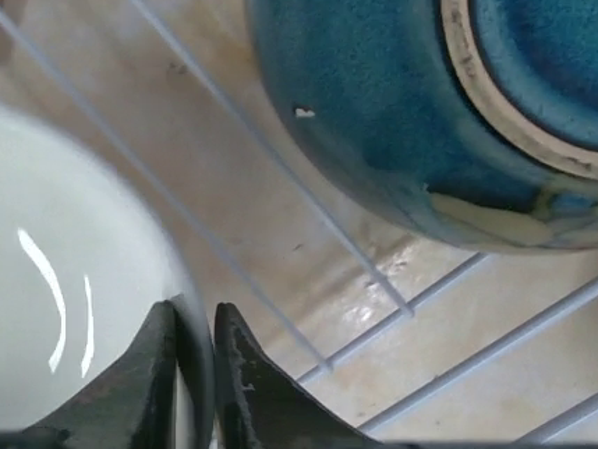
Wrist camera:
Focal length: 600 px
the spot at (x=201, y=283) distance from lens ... 20cm
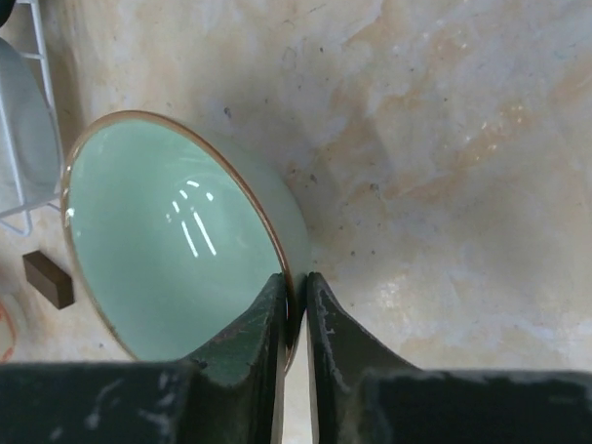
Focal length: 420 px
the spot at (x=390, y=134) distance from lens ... 16cm
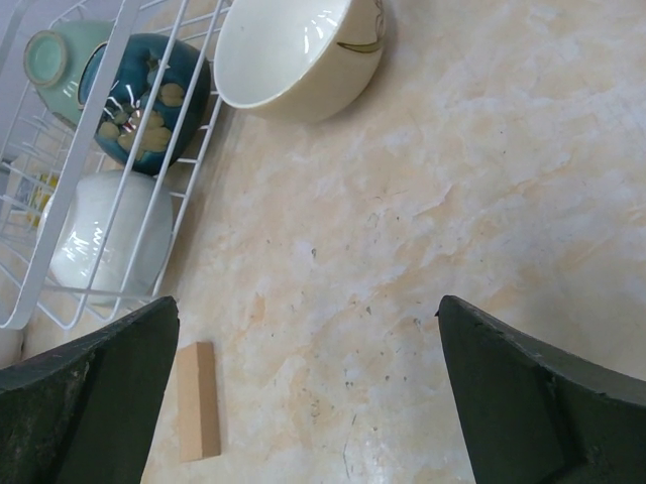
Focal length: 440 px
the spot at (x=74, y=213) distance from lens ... 31cm
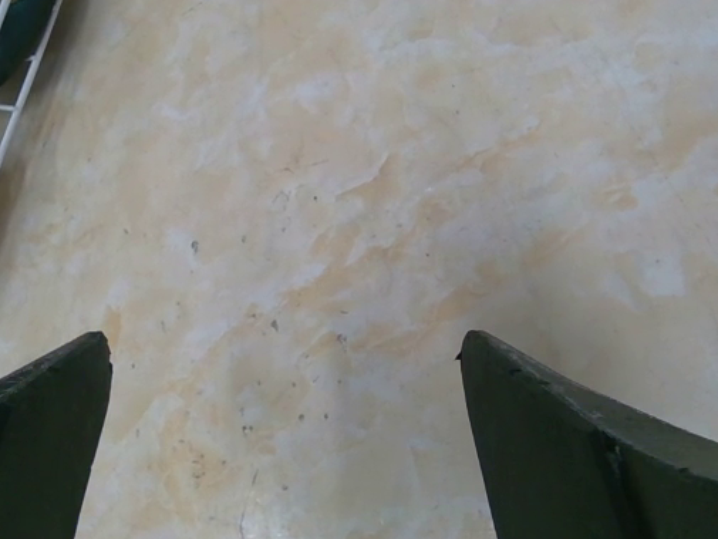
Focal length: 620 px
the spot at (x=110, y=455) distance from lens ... 26cm
